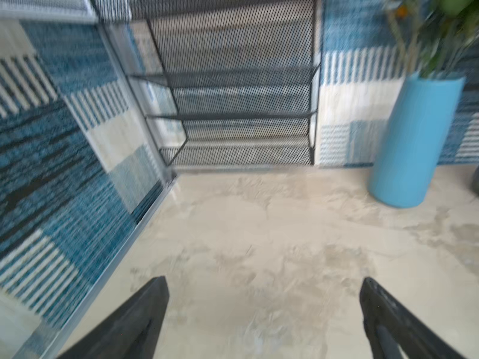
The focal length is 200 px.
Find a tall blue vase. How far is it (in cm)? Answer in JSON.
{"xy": [427, 100], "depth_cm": 29.1}
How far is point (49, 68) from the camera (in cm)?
31.9
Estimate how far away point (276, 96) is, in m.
0.475
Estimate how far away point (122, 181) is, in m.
0.459
